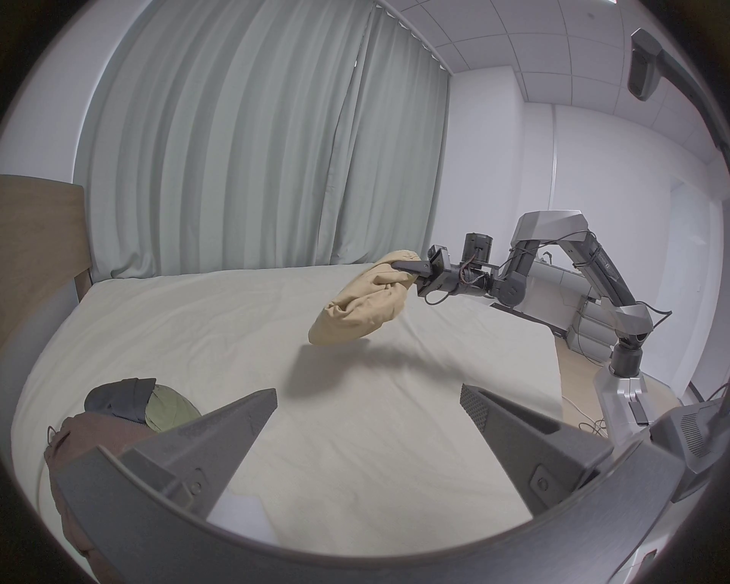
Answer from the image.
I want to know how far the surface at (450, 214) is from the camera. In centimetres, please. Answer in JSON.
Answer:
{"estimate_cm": 197.3}
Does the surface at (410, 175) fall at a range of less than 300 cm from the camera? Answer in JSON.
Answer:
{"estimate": true}
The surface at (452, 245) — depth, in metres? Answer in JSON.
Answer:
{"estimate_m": 2.036}
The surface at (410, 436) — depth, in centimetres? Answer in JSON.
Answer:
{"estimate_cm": 29.0}
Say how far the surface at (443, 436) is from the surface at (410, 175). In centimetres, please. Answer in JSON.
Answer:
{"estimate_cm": 195.3}
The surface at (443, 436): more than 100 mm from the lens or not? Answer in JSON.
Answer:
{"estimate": true}
